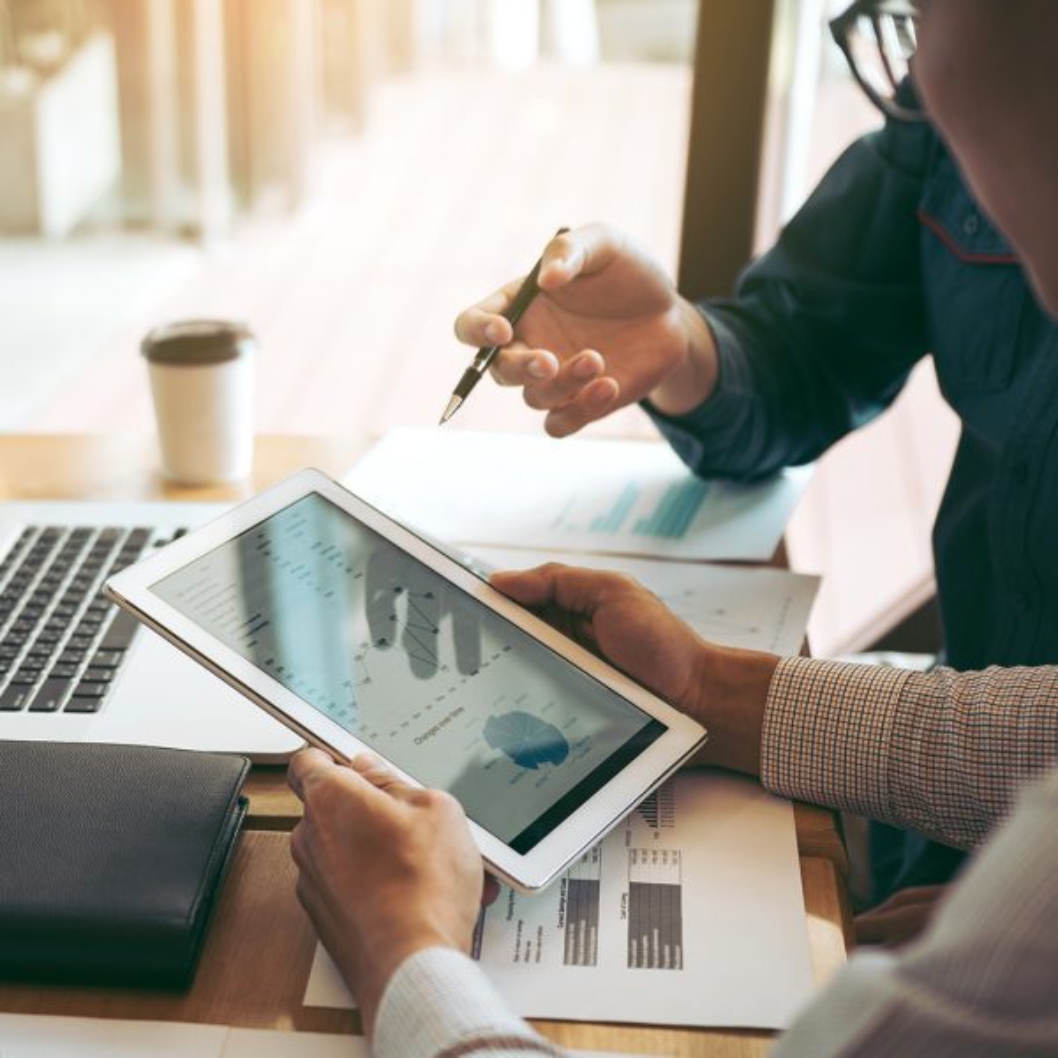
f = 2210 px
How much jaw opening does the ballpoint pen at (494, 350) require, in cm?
Approx. 1.0 cm.

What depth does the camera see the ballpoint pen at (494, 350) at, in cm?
Approx. 121.5 cm.

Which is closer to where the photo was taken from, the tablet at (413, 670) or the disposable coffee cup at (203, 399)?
The tablet.

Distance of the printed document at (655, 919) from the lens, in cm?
Approx. 97.8 cm.

